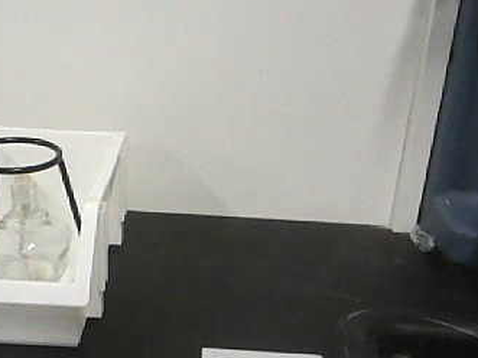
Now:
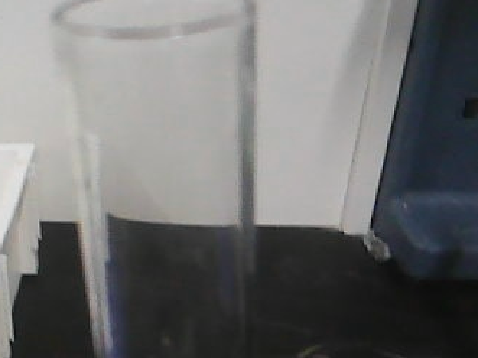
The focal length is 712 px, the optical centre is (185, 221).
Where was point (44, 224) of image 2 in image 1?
[128, 212]
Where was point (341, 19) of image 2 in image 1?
[390, 37]
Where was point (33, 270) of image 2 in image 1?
[119, 242]
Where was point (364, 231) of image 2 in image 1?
[411, 228]
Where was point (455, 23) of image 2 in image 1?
out of view
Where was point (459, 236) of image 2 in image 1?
out of view
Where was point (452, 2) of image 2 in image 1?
out of view
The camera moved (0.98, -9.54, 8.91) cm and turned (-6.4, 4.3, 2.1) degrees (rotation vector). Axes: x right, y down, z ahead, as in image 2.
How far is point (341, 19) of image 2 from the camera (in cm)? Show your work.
Match in image 1: (390, 37)
Lens distortion: small
With the camera's turn undone = (390, 37) rotated by (6.4, -4.3, -2.1) degrees = (331, -53)
Disparity in y = -53 - 19 = -72 px
Pixels from centre = -53 - 221 = -274 px
Depth = (focal length · move down - pixels from centre · move ahead) / disparity = (712 · (-9.54) - (-274) · 8.91) / (-72) = (-6792.48 - (-2441.34)) / (-72) = -4351.14 / (-72) = 60.4 cm
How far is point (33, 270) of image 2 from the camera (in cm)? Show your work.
Match in image 1: (119, 242)
Lens distortion: small
With the camera's turn undone = (119, 242) rotated by (6.4, -4.3, -2.1) degrees = (64, 166)
Disparity in y = 166 - 270 = -104 px
Pixels from centre = 166 - 221 = -55 px
Depth = (focal length · move down - pixels from centre · move ahead) / disparity = (712 · (-9.54) - (-55) · 8.91) / (-104) = (-6792.48 - (-490.05)) / (-104) = -6302.43 / (-104) = 60.6 cm
